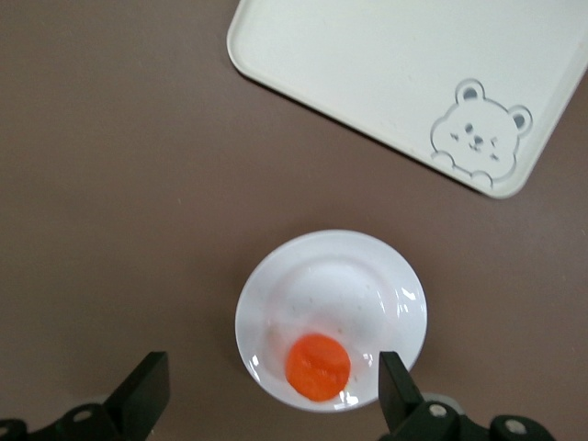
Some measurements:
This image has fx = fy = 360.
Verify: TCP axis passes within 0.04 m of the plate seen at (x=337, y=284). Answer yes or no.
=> no
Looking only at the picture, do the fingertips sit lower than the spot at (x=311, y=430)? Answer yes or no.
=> no
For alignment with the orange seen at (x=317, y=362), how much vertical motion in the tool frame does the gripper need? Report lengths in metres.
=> down 0.118 m
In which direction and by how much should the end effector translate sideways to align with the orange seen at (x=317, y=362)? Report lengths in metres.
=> right 0.033 m
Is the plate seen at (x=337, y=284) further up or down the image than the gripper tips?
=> up
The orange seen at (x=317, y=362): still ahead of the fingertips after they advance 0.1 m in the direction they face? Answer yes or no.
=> yes
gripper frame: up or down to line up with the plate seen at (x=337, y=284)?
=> down
